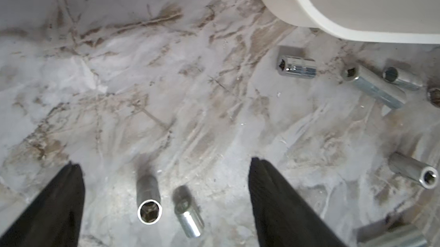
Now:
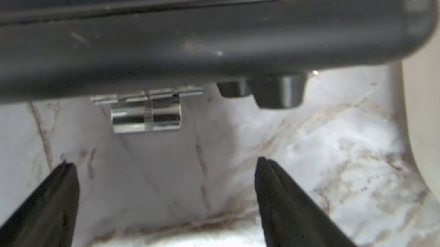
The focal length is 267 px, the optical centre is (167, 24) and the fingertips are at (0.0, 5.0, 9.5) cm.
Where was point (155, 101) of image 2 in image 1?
out of view
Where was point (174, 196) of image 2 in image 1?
[132, 9]
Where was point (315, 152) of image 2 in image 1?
out of view
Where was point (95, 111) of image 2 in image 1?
out of view
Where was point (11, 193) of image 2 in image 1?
[42, 8]
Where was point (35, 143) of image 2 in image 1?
out of view
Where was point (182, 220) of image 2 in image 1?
[137, 21]
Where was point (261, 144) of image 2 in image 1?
out of view
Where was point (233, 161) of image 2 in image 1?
out of view
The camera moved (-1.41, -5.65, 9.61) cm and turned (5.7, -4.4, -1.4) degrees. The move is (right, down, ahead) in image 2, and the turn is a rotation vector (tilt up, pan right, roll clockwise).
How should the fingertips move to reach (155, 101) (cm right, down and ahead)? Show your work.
In image 1: out of view, so can't triangulate
Depth ≈ 10.3 cm
Right of the camera ≈ -0.5 cm
Down from the camera ≈ 2.8 cm
From the fingertips = (right, down, depth) - fingertips = (-0.5, 2.8, 10.3) - (0.0, 5.0, 9.5) = (-0.5, -2.2, 0.8) cm
Would the fingertips close on that exact spot? no
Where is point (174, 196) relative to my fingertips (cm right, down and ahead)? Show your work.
In image 1: (132, 9)
Lens distortion: small
With the camera's turn undone = (132, 9) rotated by (-5.7, 4.4, 1.4) degrees = (153, 35)
Parallax in y = 35 - 196 = -161 px
Pixels from centre = 35 - 24 = 11 px
Depth = (focal length · move down - pixels from centre · move ahead) / parallax = (267 · (-5.65) - 11 · 9.61) / (-161) = (-1508.55 - 105.71) / (-161) = -1614.26 / (-161) = 10.0 cm
Right of the camera ≈ 0.3 cm
Down from the camera ≈ 6.0 cm
From the fingertips = (right, down, depth) - fingertips = (0.3, 6.0, 10.0) - (0.0, 5.0, 9.5) = (0.3, 1.0, 0.5) cm
Would the fingertips close on that exact spot? maybe
